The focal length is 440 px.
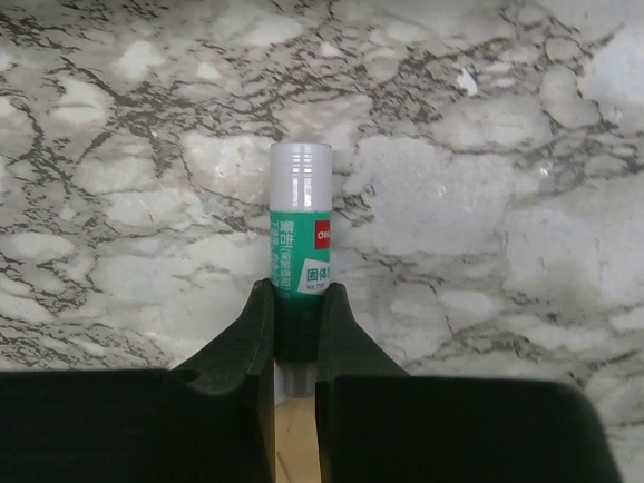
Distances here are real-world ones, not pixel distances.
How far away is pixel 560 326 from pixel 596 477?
15.1cm

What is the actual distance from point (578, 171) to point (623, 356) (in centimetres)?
7.3

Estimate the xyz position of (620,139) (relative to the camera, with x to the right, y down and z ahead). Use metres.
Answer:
(0.108, -0.037, 0.155)

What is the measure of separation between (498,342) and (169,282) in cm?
12.2

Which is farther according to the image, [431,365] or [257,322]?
[431,365]

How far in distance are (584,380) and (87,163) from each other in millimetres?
198

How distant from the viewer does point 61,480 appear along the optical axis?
0.029 meters

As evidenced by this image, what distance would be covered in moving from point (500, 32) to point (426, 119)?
40mm

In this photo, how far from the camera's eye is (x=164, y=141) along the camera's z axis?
14.9 centimetres

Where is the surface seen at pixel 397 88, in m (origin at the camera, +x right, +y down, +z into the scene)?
(0.026, -0.053, 0.150)

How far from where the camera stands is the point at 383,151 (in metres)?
0.153

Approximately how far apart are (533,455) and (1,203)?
0.175 meters

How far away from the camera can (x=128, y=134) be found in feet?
0.488

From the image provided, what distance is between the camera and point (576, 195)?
15.7 centimetres

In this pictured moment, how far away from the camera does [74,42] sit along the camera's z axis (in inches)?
5.70

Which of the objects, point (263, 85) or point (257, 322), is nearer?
point (257, 322)

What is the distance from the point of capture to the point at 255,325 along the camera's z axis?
104 millimetres

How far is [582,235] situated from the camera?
0.159 metres

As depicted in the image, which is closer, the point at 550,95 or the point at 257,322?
the point at 257,322

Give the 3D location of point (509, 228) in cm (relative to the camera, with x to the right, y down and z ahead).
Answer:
(6.8, -0.5, 15.7)

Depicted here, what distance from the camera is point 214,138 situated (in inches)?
5.90
